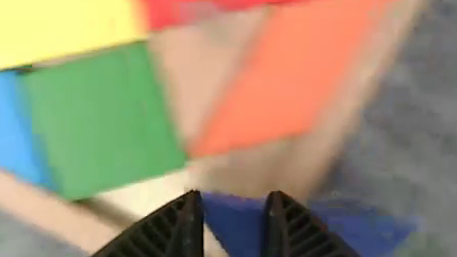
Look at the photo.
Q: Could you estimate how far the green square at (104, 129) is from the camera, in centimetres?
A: Around 12.4 cm.
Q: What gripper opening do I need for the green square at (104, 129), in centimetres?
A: Around 3.4 cm.
